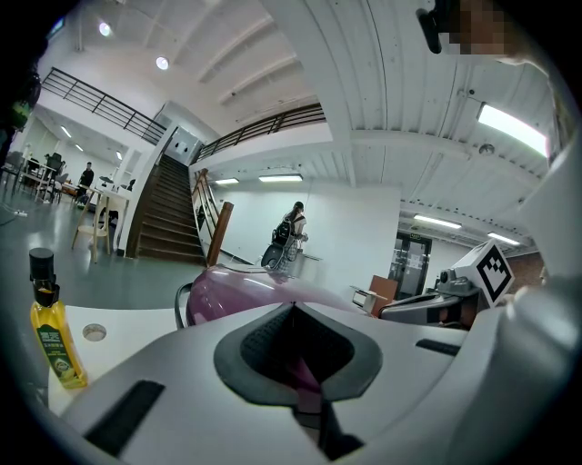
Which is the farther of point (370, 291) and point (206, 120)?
point (206, 120)

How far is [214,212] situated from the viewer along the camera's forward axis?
9.172 feet

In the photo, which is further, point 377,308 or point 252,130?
point 252,130

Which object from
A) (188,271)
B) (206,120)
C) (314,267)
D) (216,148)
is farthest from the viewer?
(206,120)

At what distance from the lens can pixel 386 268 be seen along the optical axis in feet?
7.039

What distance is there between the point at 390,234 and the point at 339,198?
126.4 cm

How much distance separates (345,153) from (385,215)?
1428mm

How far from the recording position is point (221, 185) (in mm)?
5145

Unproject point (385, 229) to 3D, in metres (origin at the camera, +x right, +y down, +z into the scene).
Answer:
(1.785, -0.101, 2.293)

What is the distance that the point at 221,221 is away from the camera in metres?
2.394

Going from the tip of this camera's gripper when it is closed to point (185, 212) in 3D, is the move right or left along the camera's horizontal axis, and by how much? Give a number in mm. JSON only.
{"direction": "left", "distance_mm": 2534}

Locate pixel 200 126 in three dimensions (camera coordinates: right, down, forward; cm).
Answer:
(-415.7, -502.3, 471.5)

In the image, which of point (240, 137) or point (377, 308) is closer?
point (377, 308)

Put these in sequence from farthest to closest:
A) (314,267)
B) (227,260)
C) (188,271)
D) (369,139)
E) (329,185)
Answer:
(227,260) → (329,185) → (314,267) → (188,271) → (369,139)

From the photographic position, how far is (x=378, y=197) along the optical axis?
243.9 cm

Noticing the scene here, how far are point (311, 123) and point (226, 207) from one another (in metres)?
2.227

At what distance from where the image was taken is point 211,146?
167.21 inches

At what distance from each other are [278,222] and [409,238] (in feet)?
15.125

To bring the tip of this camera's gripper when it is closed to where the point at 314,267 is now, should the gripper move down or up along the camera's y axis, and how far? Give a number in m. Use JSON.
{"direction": "down", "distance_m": 0.541}

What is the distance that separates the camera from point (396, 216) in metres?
2.237

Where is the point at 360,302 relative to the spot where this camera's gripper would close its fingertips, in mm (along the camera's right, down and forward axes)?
(1068, 996, 1740)

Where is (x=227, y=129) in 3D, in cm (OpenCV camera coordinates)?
(-306.1, -517.9, 543.0)

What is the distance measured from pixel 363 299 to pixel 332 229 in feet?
4.749

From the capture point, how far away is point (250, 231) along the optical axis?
380.1 centimetres

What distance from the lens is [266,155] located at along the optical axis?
2423mm

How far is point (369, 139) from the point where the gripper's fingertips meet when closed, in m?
2.141

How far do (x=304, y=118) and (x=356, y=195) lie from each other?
190.0cm
